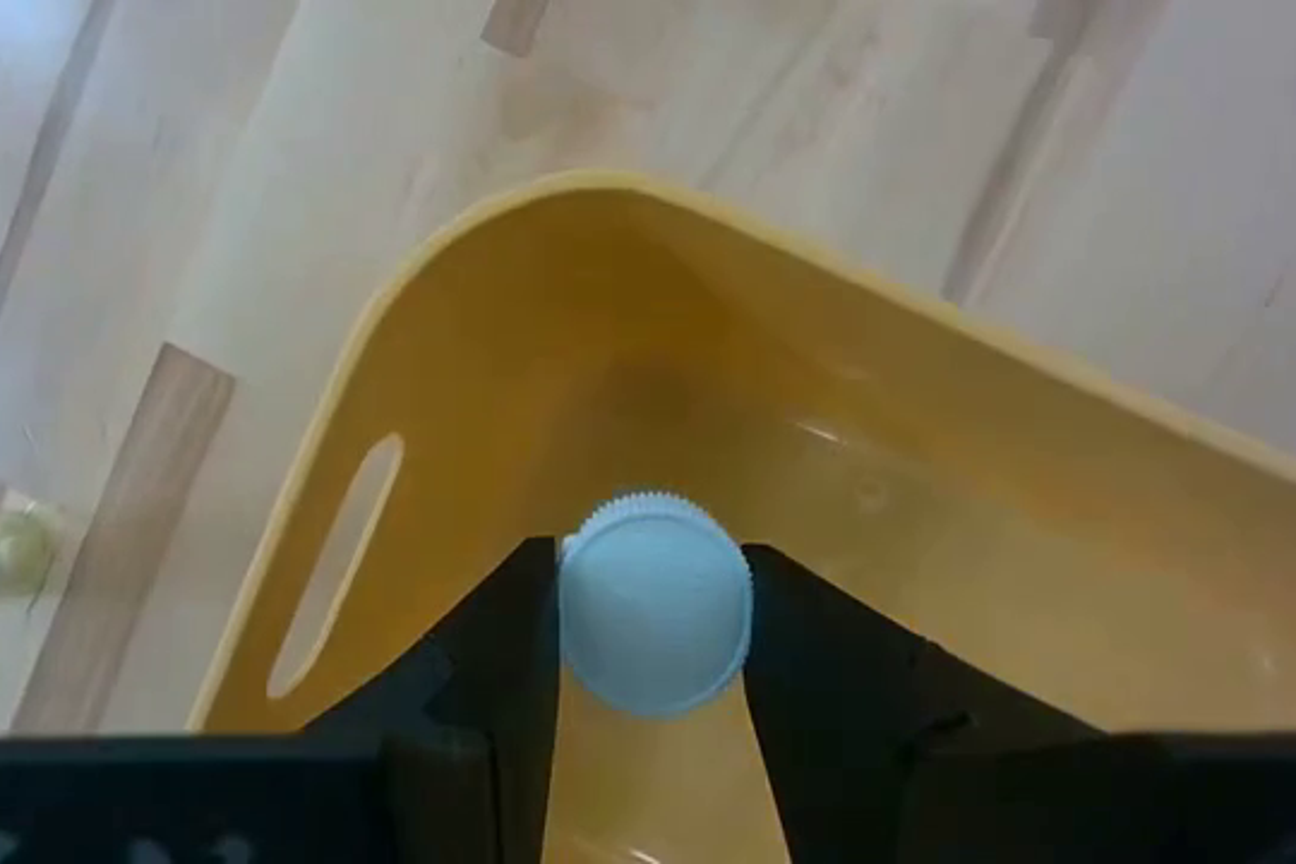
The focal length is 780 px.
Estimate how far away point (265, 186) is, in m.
0.183
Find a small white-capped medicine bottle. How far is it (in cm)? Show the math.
Position in the image: (651, 608)
Opposite edges: (655, 493), (655, 716)
Span in pixels = 716 − 493 = 223 px
Actual span ≈ 2.7 cm
Distance = focal length × actual span / span in pixels = 780 × 2.7 / 223 = 9.4 cm
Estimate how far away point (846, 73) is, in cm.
16.6
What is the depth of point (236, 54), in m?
0.182
